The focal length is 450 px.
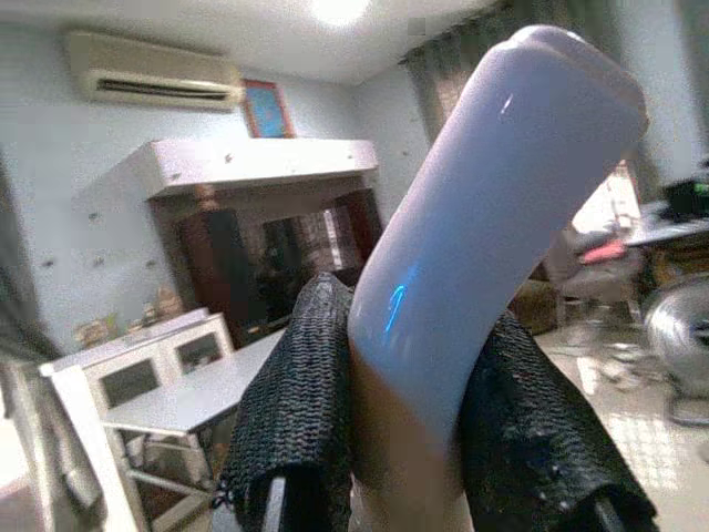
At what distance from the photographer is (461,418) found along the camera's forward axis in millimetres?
68

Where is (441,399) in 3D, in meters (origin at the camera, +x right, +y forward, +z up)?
(0.013, 0.068, -0.021)

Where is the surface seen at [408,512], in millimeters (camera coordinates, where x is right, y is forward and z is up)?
(9, 75, -42)

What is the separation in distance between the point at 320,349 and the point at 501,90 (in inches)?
1.83

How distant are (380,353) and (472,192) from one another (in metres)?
0.028

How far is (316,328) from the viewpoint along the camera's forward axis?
74 mm

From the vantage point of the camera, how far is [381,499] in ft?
0.249

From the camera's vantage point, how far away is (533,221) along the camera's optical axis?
0.066 meters

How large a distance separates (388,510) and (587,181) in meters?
0.062

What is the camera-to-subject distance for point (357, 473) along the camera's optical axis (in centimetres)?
7.6

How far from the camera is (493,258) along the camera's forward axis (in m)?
0.065

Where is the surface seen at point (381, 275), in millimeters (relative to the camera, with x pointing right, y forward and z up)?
(4, 71, -2)

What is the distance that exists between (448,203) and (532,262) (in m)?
0.016

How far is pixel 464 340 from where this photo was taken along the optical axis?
6.6 cm

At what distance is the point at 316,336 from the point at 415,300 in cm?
1.7

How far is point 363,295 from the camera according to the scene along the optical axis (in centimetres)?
7.4

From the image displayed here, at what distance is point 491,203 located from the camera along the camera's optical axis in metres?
0.065
